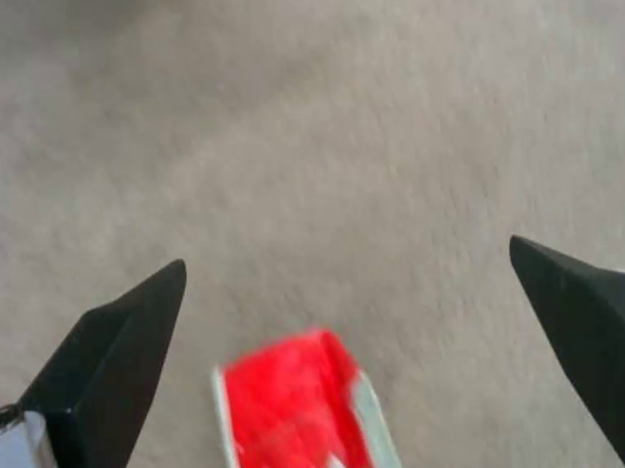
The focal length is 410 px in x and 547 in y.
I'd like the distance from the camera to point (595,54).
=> 443 mm
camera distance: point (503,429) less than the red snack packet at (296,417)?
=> no
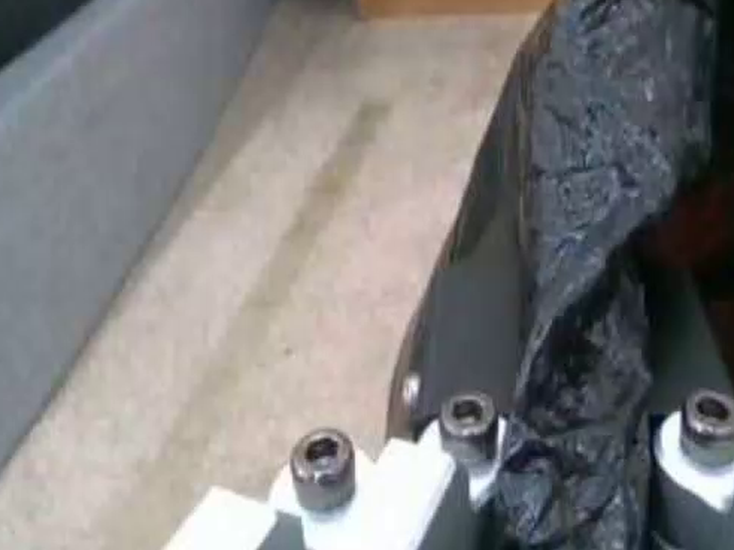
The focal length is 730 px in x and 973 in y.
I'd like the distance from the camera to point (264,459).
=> 570 mm
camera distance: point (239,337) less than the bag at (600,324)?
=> no
